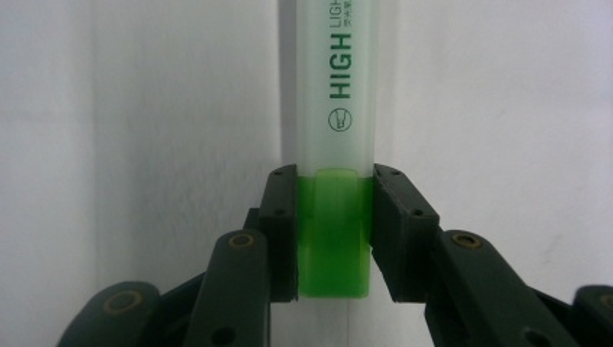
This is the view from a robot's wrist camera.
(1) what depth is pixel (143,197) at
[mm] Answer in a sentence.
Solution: From where the picture was taken, pixel (143,197) is about 113 mm away.
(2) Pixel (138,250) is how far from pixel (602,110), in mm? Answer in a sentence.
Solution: Between pixel (602,110) and pixel (138,250), the distance is 185 mm.
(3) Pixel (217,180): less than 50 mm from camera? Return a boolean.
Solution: False
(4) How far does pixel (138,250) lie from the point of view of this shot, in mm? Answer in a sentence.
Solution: Pixel (138,250) appears at a camera distance of 115 mm.
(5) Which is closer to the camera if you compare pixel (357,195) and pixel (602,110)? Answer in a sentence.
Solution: Of pixel (357,195) and pixel (602,110), the one in front from the camera's view is pixel (357,195).
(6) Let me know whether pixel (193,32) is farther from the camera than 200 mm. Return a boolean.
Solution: False
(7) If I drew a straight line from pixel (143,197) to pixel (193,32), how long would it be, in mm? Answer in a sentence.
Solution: The segment joining pixel (143,197) and pixel (193,32) has a length of 61 mm.
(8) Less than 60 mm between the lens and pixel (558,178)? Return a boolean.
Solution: False
